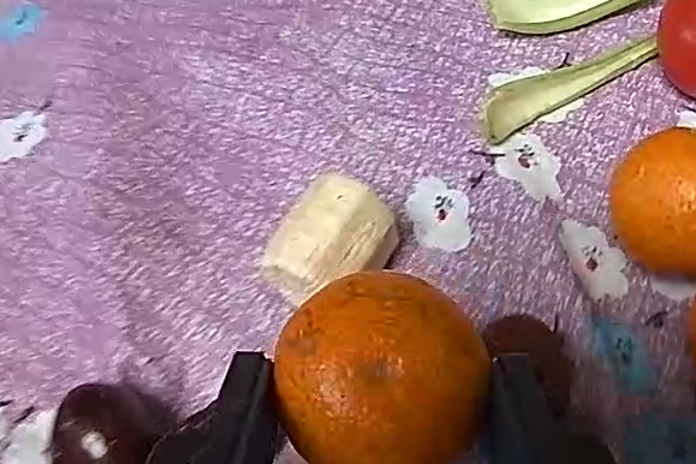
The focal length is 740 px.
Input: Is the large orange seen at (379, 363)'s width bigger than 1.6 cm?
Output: Yes
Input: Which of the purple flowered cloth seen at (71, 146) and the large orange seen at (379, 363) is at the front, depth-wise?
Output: The large orange
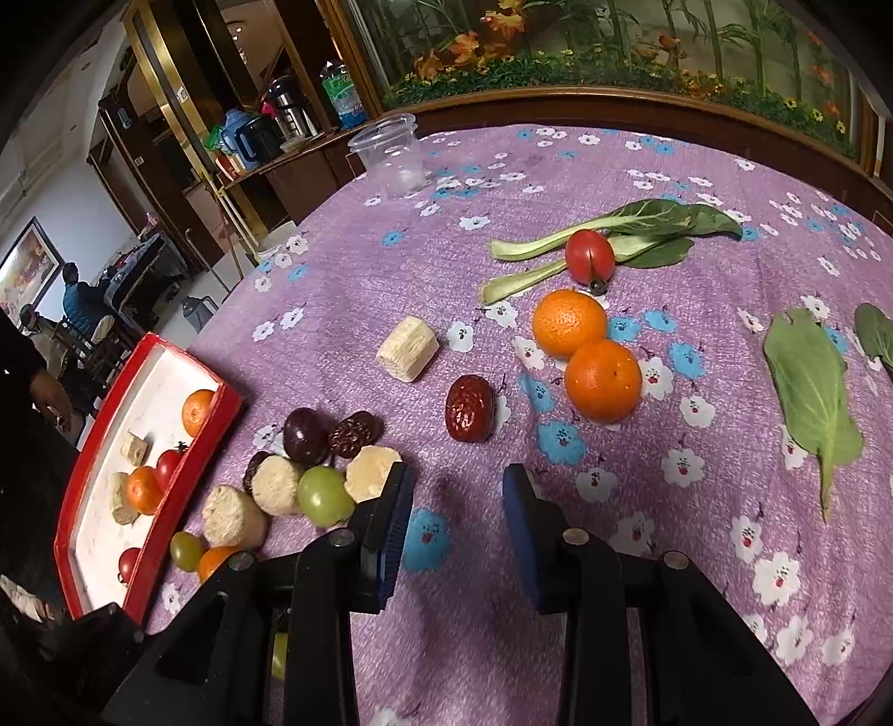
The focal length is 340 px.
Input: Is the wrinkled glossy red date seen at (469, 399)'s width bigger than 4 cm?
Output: No
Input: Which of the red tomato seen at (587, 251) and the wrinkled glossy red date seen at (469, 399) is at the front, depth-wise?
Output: The wrinkled glossy red date
